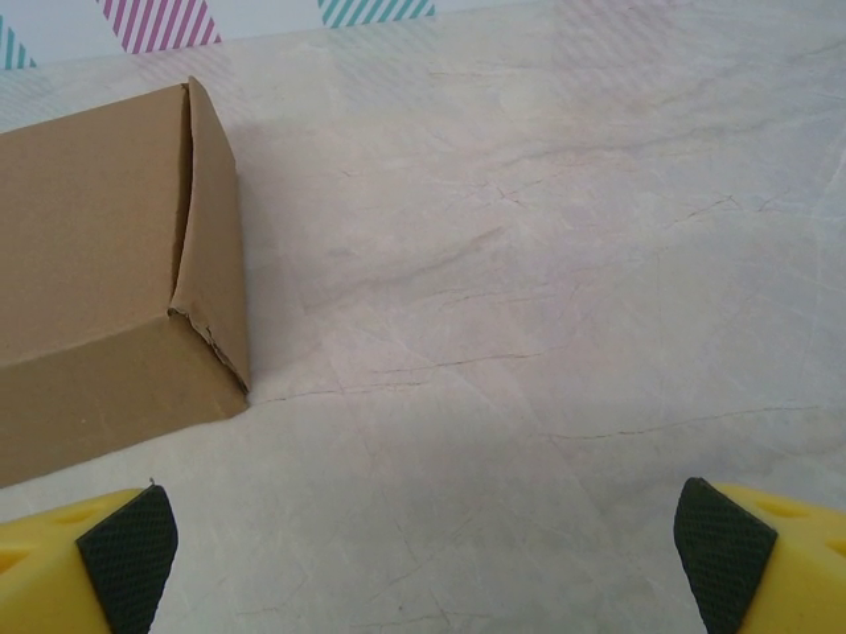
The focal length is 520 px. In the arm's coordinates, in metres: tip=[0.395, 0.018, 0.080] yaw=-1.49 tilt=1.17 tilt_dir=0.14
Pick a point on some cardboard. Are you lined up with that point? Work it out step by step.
Cardboard: pixel (124, 303)
Where the gripper would land if lowered vertically: (458, 602)
Error right in the image ≈ -0.098 m
Error up in the image ≈ 0.078 m
Image right, in the arm's axes = (cos(yaw), sin(yaw)) = (cos(-1.49), sin(-1.49)) = (0.081, -0.997)
Image up, in the arm's axes = (-sin(yaw), cos(yaw)) = (0.997, 0.081)
Move = error right * image right + error up * image up = -0.098 * (0.081, -0.997) + 0.078 * (0.997, 0.081) = (0.070, 0.104) m
New position = tip + move = (0.395, 0.018) + (0.070, 0.104) = (0.465, 0.122) m
Distance to move = sqrt(0.070^2 + 0.104^2) = 0.125 m
Lined up (within 0.02 m)? 0.125 >= 0.02, so no
